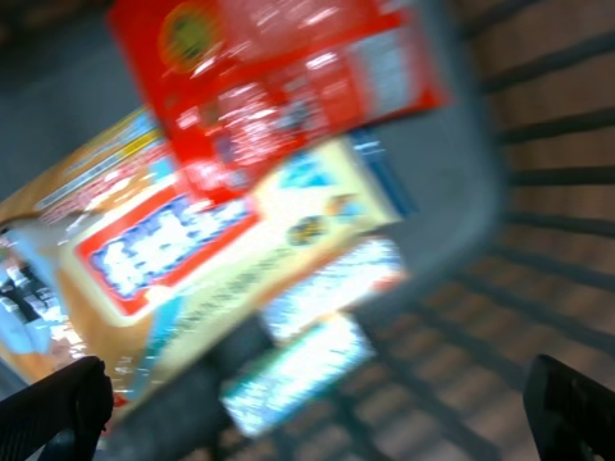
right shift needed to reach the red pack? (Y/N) N.
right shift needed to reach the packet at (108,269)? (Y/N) N.
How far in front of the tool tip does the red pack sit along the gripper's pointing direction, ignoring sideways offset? 14.7 centimeters.
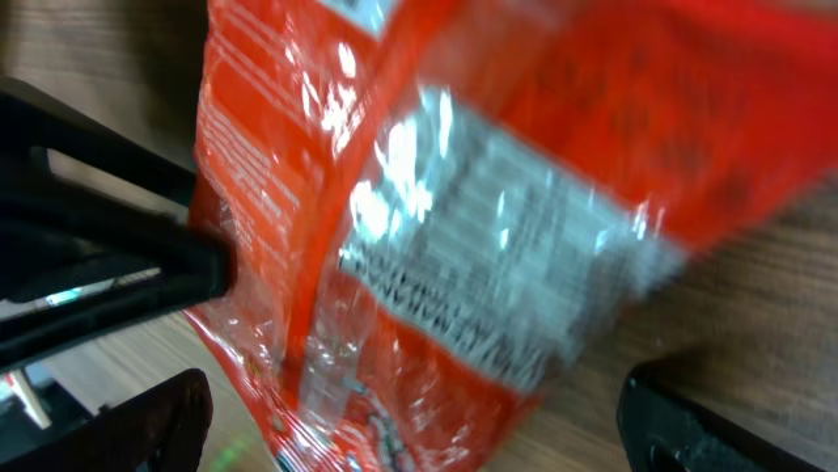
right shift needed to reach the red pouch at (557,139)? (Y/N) Y.
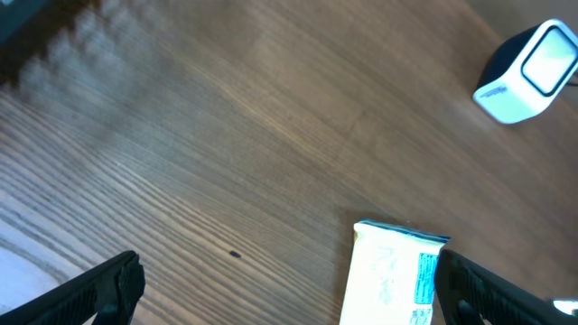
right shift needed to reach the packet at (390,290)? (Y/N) Y.
